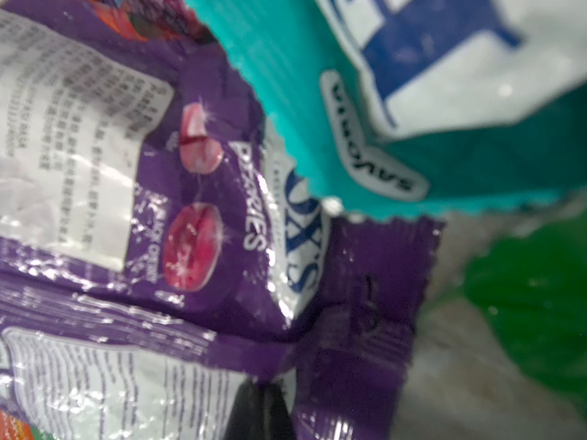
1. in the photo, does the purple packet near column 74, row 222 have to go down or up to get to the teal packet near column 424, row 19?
up
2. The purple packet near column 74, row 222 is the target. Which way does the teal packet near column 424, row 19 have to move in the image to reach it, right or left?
left
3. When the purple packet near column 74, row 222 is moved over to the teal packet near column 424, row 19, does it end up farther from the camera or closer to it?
closer
